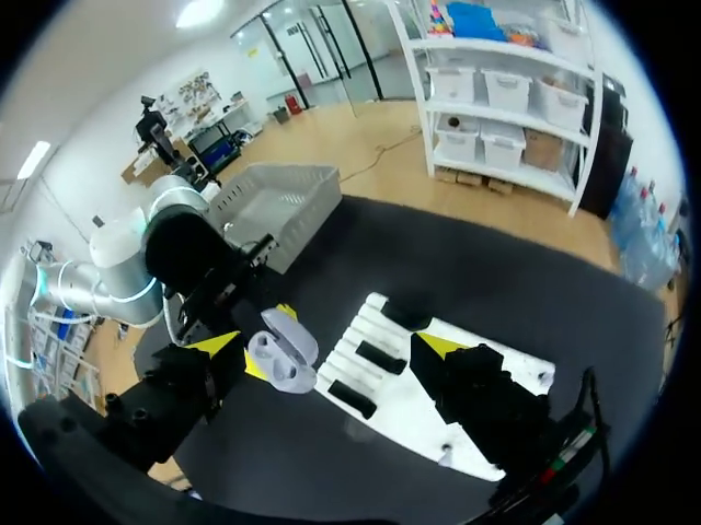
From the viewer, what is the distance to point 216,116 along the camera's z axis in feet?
10.546

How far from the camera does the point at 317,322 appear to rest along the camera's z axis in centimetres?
33.8

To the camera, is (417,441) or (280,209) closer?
(417,441)

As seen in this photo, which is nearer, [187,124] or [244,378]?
[244,378]

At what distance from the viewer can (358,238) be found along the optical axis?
410mm

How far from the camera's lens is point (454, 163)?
4.503 ft

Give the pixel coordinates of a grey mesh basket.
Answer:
[279, 209]

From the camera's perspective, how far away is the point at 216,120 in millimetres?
3127

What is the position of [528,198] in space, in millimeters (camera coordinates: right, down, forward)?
(1317, -391, 1149)

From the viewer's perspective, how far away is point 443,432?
7.28 inches

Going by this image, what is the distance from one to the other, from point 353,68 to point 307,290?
3.652 m

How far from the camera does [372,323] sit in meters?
0.302

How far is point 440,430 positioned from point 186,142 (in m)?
4.152

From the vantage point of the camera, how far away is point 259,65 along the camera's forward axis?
3113 millimetres

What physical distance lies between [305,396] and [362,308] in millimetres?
149

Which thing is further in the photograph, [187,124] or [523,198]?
[187,124]

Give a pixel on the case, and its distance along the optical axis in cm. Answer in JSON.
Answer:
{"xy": [283, 366], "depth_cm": 12.9}

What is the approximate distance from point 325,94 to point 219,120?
190.5cm

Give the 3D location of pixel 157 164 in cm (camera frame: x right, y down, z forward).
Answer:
(-225.3, -114.3, 209.7)
